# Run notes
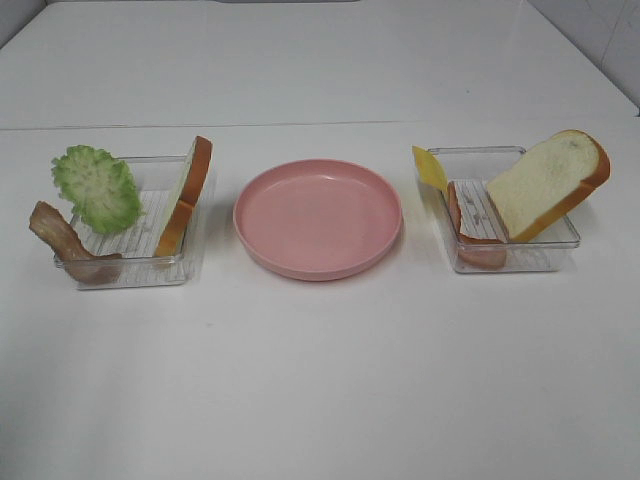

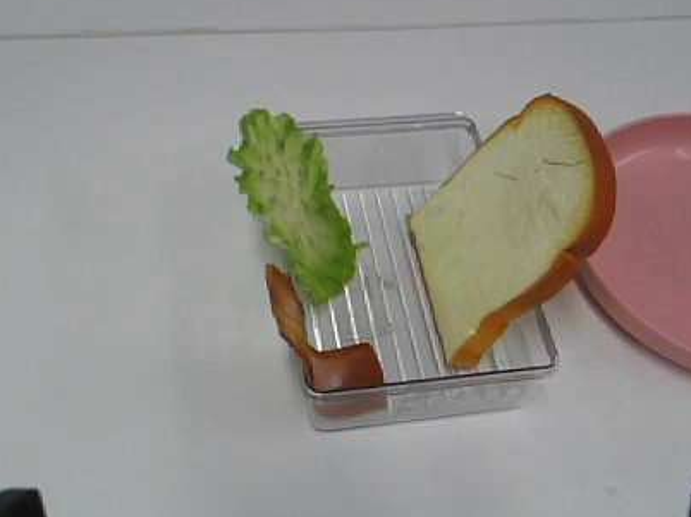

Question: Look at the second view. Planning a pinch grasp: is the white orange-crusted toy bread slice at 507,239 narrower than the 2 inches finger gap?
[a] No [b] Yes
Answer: a

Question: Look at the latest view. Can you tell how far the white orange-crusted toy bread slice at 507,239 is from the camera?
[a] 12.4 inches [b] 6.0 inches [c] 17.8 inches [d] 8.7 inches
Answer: c

